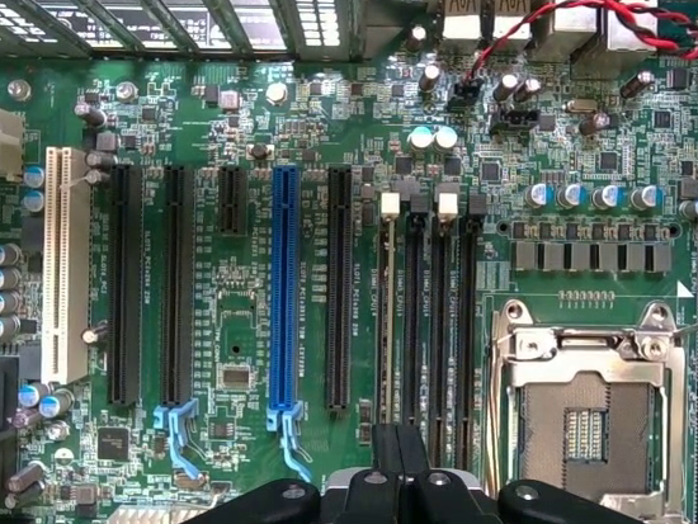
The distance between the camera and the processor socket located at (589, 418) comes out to 7 inches.
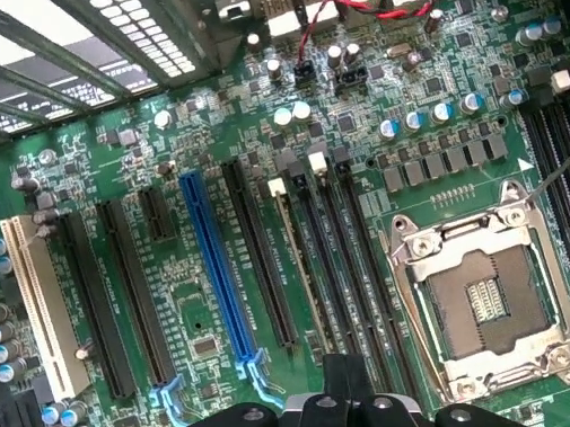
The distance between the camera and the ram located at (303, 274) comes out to 8 inches.
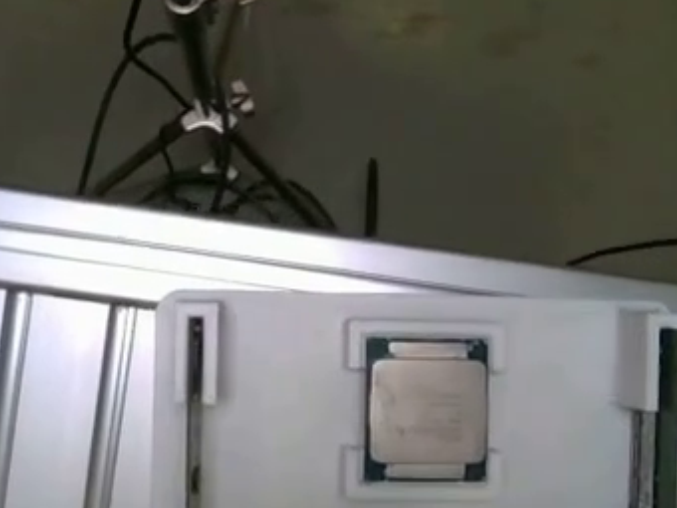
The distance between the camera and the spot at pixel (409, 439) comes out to 11 inches.
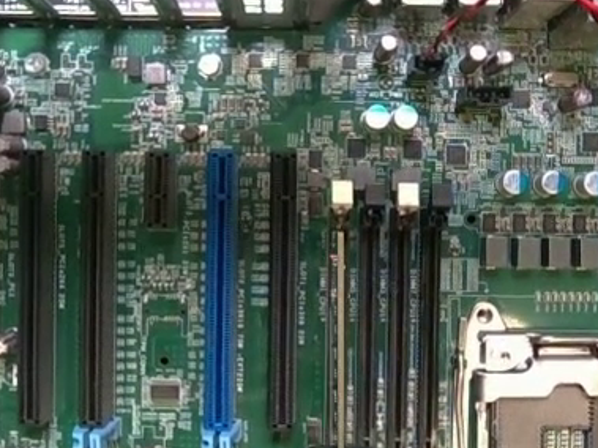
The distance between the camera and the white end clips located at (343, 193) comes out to 8 inches.
